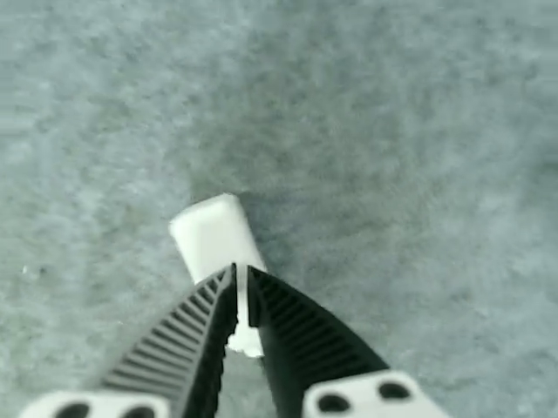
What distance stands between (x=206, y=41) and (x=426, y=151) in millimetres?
89

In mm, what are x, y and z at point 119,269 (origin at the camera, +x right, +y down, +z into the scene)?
(-56, 24, 147)

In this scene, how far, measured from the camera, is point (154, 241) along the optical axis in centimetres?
14.7

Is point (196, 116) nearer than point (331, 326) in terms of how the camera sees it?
No

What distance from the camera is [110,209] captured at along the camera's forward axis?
0.476 feet

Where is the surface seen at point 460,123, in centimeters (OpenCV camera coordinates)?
(7.0, -3.0, 14.6)

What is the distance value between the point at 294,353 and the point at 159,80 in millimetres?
105

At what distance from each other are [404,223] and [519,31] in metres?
0.081

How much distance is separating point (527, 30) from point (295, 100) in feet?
0.290

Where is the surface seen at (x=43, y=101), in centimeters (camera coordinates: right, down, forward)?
(-8.0, -3.7, 14.1)

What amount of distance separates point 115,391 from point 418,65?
13.7cm

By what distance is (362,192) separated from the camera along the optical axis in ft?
0.483

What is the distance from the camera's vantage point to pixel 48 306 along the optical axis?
148mm

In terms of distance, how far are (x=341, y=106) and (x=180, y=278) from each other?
0.285 ft

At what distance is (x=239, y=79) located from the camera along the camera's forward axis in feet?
0.468

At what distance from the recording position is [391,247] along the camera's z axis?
0.150 m

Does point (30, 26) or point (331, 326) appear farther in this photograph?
point (30, 26)

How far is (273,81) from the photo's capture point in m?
0.143

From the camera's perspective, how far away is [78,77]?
0.141 meters

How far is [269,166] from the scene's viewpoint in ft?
0.478
